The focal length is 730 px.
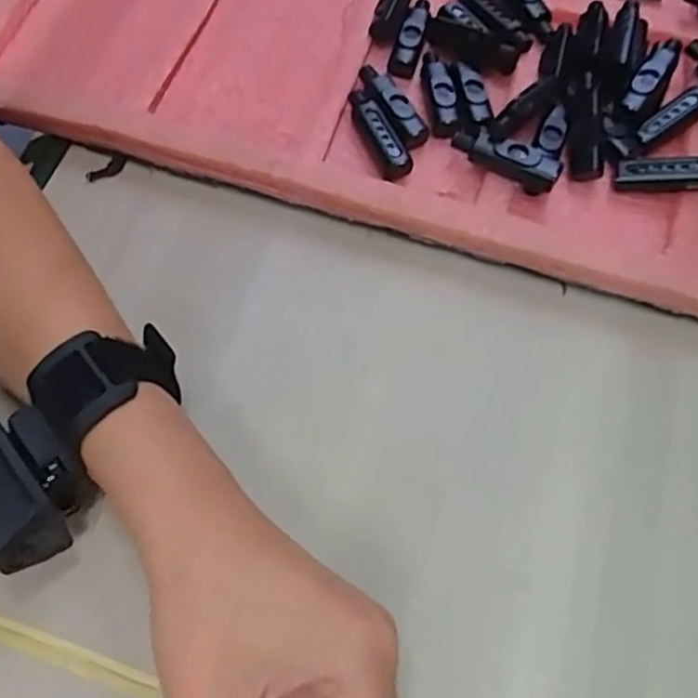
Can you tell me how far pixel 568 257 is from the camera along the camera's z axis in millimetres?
359

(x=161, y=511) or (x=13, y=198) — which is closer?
(x=161, y=511)

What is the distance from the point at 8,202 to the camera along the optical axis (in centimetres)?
30.0

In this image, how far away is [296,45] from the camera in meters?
0.416

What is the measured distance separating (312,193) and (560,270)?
0.128 metres

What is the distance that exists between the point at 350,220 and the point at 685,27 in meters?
0.237

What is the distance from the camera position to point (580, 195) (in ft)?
1.288

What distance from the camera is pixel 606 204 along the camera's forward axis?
390mm

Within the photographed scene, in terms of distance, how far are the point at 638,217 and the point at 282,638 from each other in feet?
0.904

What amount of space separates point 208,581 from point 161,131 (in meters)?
0.233

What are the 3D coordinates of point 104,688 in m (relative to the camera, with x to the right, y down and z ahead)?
(-0.095, 0.131, 0.280)

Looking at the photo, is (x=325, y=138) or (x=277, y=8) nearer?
(x=325, y=138)

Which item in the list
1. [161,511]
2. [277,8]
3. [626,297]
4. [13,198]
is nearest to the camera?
[161,511]

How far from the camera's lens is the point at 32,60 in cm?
39.3

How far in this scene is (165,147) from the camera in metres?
0.368

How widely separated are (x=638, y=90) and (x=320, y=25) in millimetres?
179

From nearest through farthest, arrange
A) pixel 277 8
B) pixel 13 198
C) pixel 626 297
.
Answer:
pixel 13 198, pixel 626 297, pixel 277 8

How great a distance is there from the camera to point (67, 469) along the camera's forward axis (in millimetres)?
272

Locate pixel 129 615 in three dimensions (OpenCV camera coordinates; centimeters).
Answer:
(-9.0, 10.8, 29.5)

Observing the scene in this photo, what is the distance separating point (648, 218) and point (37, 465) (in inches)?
12.25

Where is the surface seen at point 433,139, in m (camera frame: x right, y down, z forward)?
(0.044, -0.112, 0.395)

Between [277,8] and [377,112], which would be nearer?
[377,112]

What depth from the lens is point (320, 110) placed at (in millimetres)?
396
